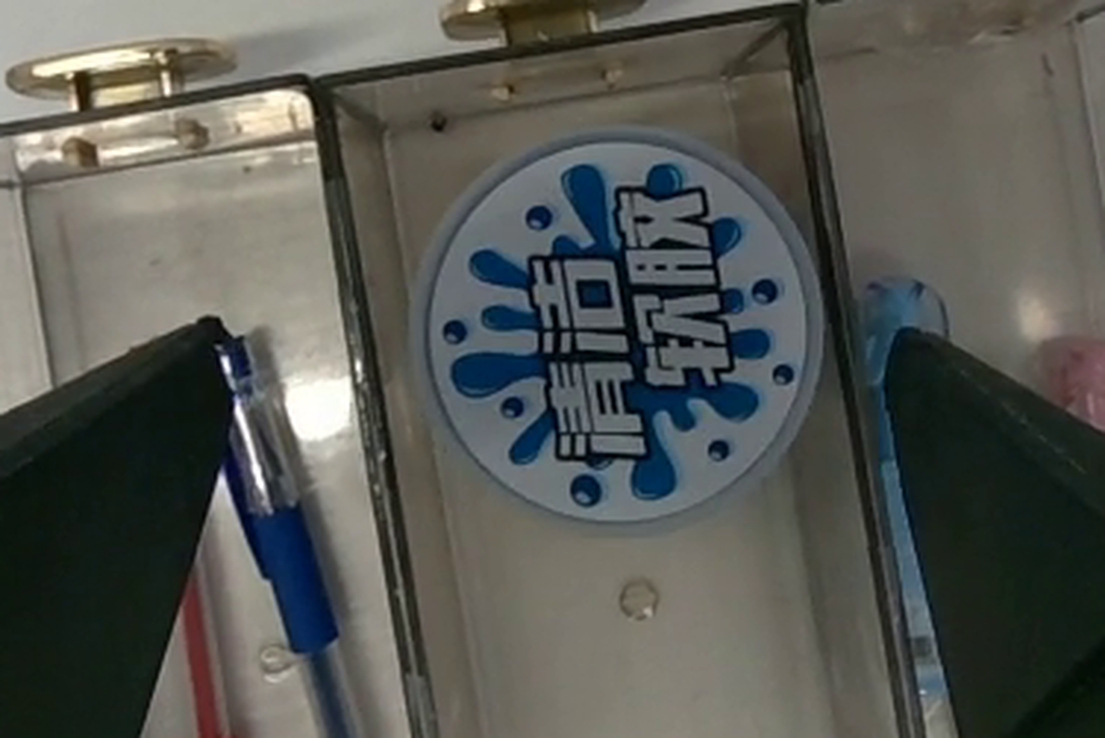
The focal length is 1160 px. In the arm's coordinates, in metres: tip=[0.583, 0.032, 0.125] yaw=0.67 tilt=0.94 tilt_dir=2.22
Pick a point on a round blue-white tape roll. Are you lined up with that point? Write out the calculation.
Round blue-white tape roll: pixel (615, 313)
Where the gripper would land, going straight down: (557, 346)
Error right in the image ≈ 0.009 m
Error up in the image ≈ 0.006 m
Image right, in the arm's axes = (cos(yaw), sin(yaw)) = (cos(0.67), sin(0.67)) = (0.784, 0.621)
Image up, in the arm's axes = (-sin(yaw), cos(yaw)) = (-0.621, 0.784)
Move = error right × image right + error up × image up = 0.009 × (0.784, 0.621) + 0.006 × (-0.621, 0.784) = (0.003, 0.010) m
Target = tip + move = (0.583, 0.032) + (0.003, 0.010) = (0.586, 0.042) m
Distance to move = √(0.003² + 0.010²) = 0.010 m
Lined up (within 0.02 m)? 0.010 < 0.02, so yes
